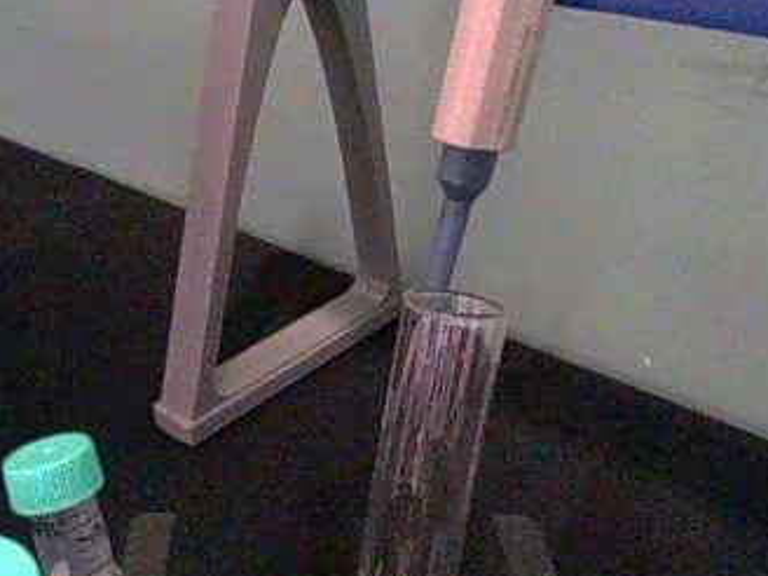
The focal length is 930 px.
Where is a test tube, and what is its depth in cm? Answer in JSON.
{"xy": [450, 336], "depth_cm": 15.1}
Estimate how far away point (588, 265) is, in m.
0.45
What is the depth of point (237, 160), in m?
0.38
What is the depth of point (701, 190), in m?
0.40
